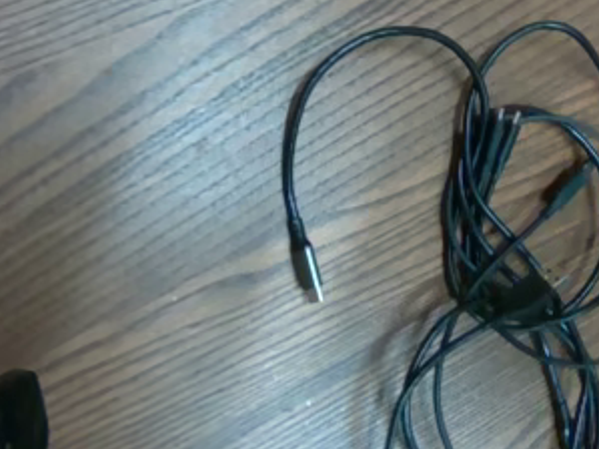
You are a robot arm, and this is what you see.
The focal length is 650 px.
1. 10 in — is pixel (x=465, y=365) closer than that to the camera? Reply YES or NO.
NO
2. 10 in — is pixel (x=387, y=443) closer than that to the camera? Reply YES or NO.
NO
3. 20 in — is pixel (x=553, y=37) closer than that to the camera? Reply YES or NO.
YES
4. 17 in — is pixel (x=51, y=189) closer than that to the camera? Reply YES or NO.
YES
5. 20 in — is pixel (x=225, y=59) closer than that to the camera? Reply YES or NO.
YES
